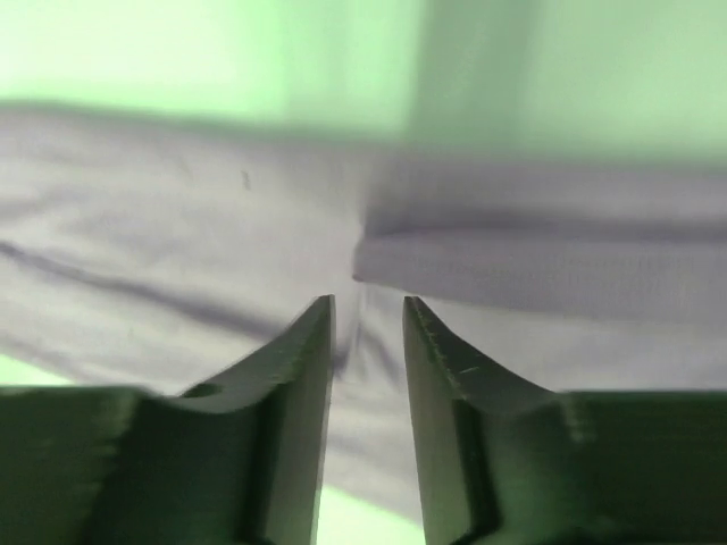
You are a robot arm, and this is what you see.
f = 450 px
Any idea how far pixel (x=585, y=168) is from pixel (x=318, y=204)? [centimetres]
about 10.2 cm

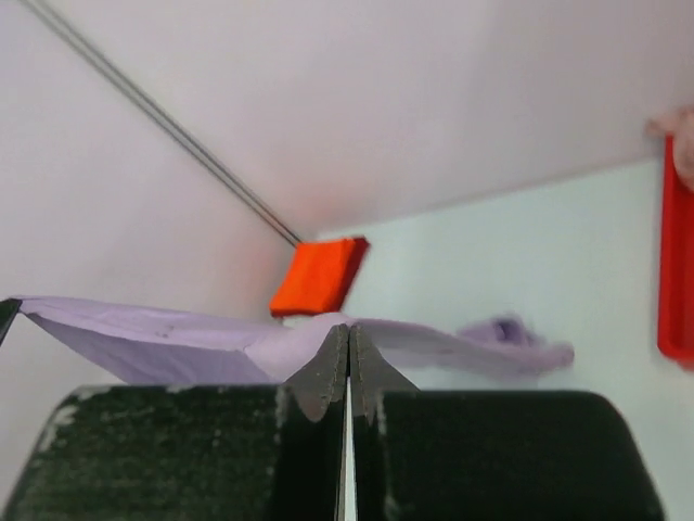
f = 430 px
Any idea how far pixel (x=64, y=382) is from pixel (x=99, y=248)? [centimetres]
about 26.7 cm

